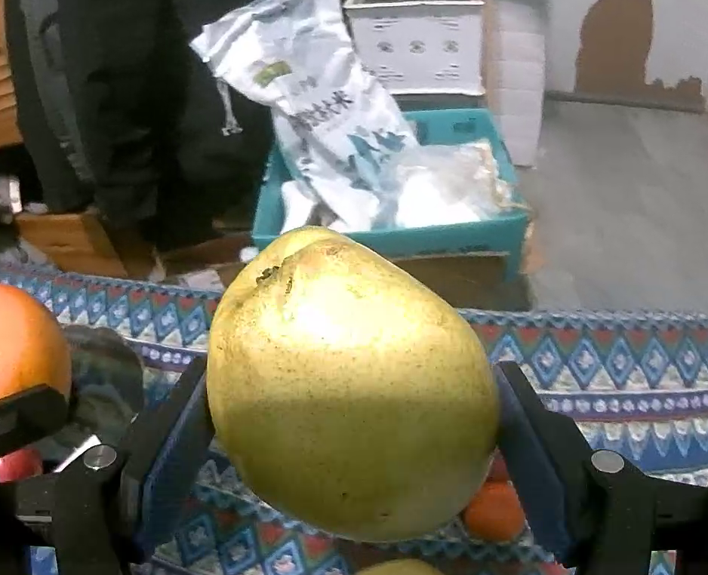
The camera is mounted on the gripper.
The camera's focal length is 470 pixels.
Depth order question: does the spot at pixel (156, 338) come after the spot at pixel (313, 141) going away from the camera? Reply YES or NO. NO
Give me the depth of the spot at pixel (374, 422). 3.1 inches
How far does the camera sit from the spot at pixel (318, 210)? 25.7 inches
The spot at pixel (91, 85) — depth? 20.5 inches
How long would a straight line from the spot at pixel (156, 338) to the spot at pixel (374, 422) be? 17.3 inches
Say how far the spot at pixel (313, 141) is from the spot at pixel (475, 163). 8.5 inches
Taking 11 inches as the threshold, is the spot at pixel (475, 163) beyond it from the camera? Reply YES or NO. YES
From the spot at pixel (318, 210), how far is the spot at pixel (186, 26)? 13.0 inches
